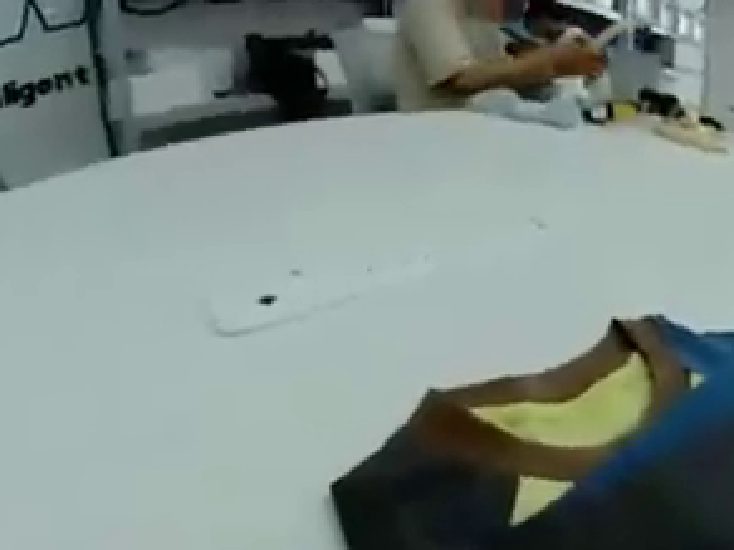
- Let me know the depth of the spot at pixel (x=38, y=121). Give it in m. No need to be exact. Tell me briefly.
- Approximately 1.9 meters.
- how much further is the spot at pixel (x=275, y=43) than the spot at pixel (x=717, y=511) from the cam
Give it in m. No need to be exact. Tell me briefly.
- My estimate is 2.3 meters.
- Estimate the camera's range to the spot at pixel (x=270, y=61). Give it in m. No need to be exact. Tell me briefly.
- About 2.0 meters from the camera.
